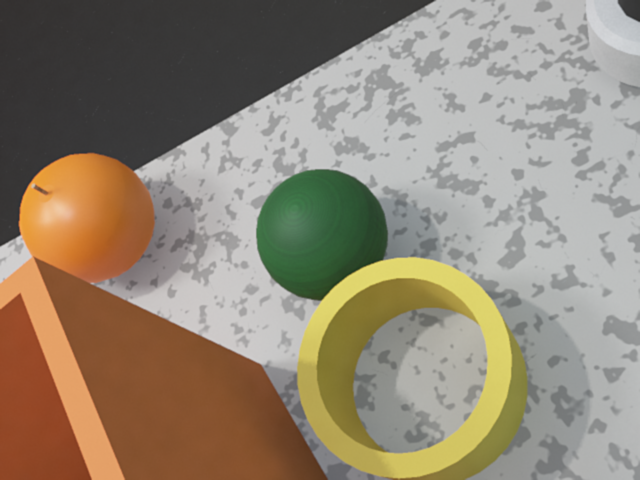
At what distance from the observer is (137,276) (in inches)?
17.37

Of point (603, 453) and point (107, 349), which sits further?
point (603, 453)

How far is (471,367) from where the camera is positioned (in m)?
0.341

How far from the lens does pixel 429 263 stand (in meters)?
0.317

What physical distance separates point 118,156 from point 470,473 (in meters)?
1.168

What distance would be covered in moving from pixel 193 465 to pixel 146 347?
0.053 metres

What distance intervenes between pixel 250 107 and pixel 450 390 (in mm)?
222

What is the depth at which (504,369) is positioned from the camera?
287 mm

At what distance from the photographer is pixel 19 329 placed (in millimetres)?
250

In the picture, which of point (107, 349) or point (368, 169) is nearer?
point (107, 349)

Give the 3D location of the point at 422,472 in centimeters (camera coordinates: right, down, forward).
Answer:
(4.1, 9.3, 28.5)

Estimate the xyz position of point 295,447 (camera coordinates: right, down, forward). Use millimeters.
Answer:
(-12, 99, 339)

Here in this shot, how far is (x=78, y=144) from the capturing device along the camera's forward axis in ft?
4.647

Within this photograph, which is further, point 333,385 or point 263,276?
point 263,276

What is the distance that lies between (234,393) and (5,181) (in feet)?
4.291

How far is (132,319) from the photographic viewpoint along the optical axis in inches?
10.90

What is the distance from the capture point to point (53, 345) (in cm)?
22.3
